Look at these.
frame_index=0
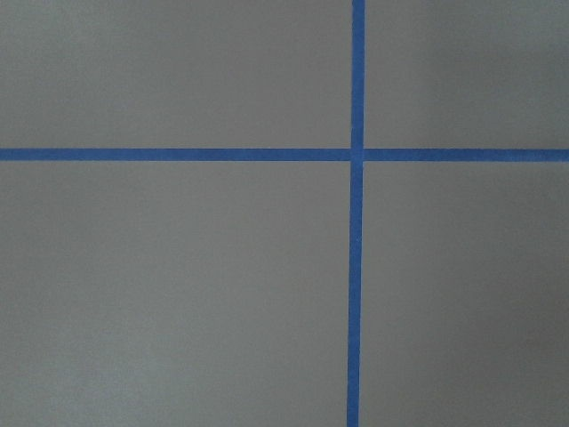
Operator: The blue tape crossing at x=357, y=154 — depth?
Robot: 33.5 cm
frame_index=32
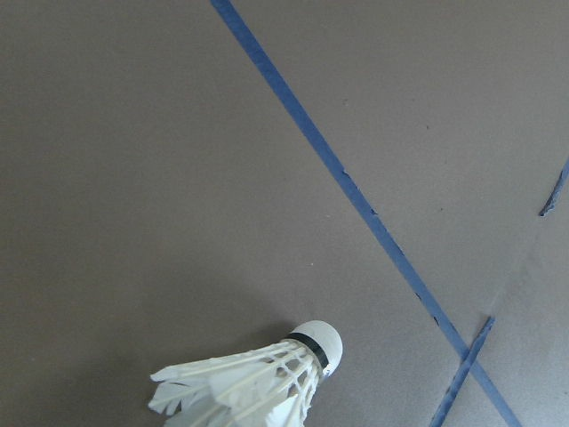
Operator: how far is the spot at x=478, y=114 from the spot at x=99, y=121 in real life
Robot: 27.0 cm
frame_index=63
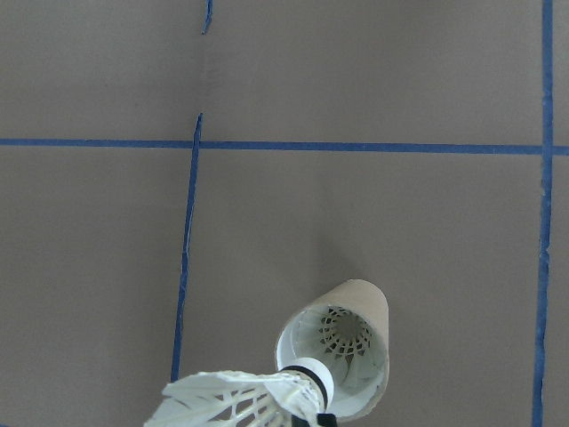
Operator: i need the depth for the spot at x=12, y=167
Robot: 59.3 cm
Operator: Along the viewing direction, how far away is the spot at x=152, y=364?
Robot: 51.4 cm
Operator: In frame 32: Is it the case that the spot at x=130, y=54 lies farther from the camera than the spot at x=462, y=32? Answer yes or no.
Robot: No
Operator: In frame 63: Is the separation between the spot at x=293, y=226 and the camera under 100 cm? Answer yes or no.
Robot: Yes
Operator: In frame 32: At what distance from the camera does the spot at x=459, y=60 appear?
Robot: 31.1 cm
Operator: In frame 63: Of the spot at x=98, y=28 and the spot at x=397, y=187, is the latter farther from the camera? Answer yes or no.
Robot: No
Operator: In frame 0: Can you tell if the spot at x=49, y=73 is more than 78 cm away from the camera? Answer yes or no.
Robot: No
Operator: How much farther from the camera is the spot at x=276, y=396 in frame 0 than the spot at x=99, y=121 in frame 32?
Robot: 17.7 cm
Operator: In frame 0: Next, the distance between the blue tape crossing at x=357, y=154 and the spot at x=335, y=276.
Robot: 10.0 cm
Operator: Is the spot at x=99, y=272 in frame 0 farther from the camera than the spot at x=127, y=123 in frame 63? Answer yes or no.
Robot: No
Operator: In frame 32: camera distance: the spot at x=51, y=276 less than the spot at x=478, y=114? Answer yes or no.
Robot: Yes
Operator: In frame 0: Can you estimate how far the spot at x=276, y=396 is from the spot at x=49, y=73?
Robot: 32.5 cm
